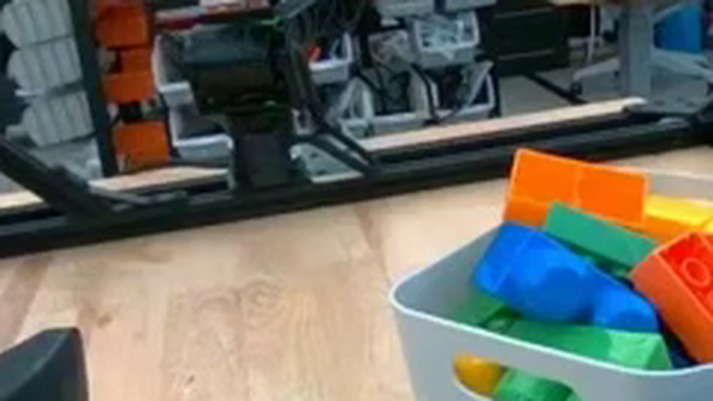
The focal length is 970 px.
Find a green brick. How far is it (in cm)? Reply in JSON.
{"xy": [586, 233], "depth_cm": 40.8}
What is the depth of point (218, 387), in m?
0.502
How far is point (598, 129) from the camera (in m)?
0.820
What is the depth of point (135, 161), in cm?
272.5
